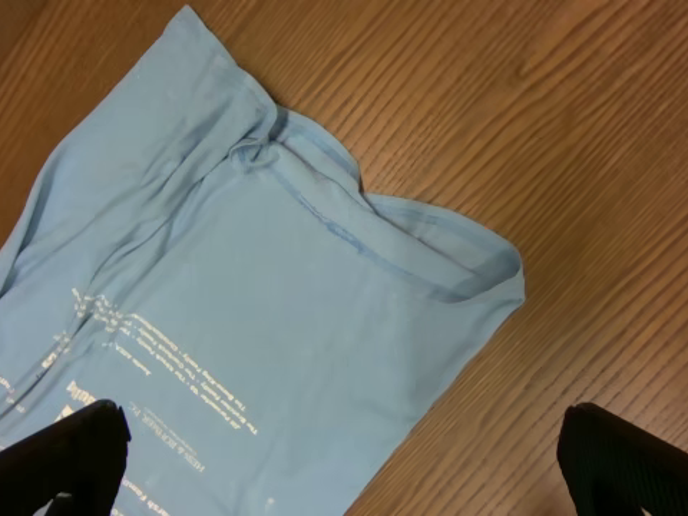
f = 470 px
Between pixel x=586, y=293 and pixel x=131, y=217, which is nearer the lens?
pixel x=586, y=293
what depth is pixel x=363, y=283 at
38.4 centimeters
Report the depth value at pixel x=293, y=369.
39.7 centimeters
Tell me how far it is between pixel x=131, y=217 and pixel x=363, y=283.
22.1 centimeters
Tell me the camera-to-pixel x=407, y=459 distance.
38.2 centimeters
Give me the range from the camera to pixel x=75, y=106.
43.0 centimeters
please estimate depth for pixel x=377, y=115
37.9 centimeters
